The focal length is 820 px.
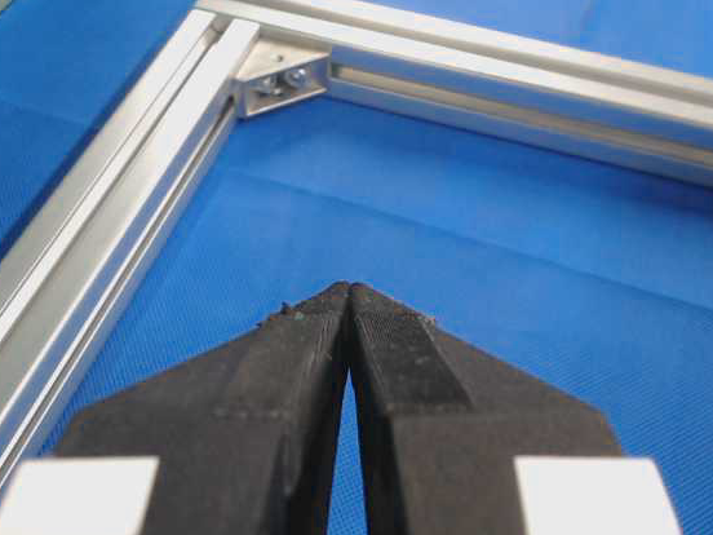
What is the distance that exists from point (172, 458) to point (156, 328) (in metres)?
0.19

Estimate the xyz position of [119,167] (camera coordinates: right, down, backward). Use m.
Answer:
(-0.078, -0.033, -0.268)

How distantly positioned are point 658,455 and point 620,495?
0.19m

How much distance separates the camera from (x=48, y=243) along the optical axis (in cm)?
24.1

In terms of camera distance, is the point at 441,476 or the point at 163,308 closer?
the point at 441,476

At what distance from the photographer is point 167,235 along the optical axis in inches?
10.88

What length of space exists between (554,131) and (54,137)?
0.19m

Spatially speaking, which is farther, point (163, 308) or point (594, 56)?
point (594, 56)

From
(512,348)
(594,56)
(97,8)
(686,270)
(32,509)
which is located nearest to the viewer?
(32,509)

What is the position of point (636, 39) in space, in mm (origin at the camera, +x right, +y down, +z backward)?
(125, -102, -370)

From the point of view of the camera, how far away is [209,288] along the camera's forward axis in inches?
10.47

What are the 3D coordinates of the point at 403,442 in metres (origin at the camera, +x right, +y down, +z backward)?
(0.004, 0.015, -0.070)

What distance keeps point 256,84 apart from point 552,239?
0.12 meters

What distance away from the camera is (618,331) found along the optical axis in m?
0.27

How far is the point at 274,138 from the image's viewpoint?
313 millimetres

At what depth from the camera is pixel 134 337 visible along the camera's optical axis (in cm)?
25.2

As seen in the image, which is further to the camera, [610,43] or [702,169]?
[610,43]

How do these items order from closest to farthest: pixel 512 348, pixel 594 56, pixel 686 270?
pixel 512 348 < pixel 686 270 < pixel 594 56

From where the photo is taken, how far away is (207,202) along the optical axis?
0.952 feet

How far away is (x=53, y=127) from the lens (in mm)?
310

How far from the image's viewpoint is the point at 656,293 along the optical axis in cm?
27.7

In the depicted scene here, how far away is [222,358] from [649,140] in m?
0.26

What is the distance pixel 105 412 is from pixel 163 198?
20.3 cm
